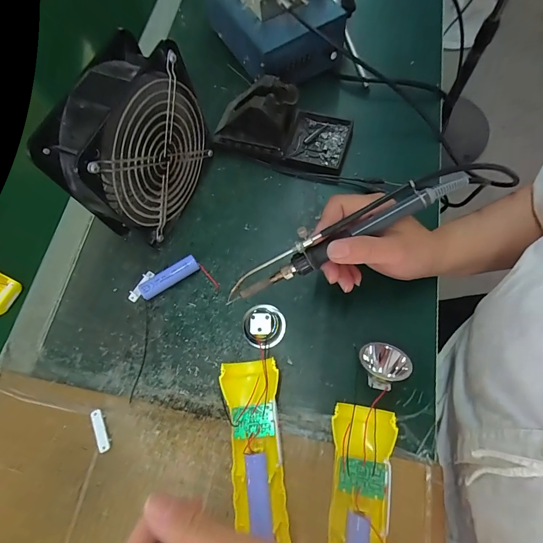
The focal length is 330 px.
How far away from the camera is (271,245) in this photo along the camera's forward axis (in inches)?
14.22

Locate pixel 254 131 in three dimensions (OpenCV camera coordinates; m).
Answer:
(-0.019, -0.154, 0.362)

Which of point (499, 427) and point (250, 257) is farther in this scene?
point (250, 257)

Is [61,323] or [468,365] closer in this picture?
[468,365]

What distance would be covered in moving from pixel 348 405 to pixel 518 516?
0.128 metres

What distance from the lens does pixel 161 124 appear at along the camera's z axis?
0.944 ft

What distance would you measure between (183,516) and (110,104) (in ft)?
0.903

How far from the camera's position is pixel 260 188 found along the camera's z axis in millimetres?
380

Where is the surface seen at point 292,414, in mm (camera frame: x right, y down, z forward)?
(19, 131, 302)

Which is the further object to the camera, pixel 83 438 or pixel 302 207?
pixel 302 207

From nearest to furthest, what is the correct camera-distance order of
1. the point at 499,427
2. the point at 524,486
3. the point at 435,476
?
the point at 524,486 → the point at 499,427 → the point at 435,476

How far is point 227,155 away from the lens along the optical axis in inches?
15.26

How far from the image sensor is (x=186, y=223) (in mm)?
373

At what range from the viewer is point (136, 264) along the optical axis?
0.358 meters

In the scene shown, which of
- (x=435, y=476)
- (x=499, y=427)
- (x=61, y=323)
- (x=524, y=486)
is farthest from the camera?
(x=61, y=323)

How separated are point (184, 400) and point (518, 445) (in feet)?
0.855

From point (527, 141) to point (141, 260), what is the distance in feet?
4.584

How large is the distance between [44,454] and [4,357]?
0.342 feet

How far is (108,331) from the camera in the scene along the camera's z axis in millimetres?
337

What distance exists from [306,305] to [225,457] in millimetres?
156

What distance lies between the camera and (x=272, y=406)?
0.920 ft

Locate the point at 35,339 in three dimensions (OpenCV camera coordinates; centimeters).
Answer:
(-23.9, 6.9, 33.3)

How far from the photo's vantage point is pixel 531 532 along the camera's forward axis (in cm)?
18.8
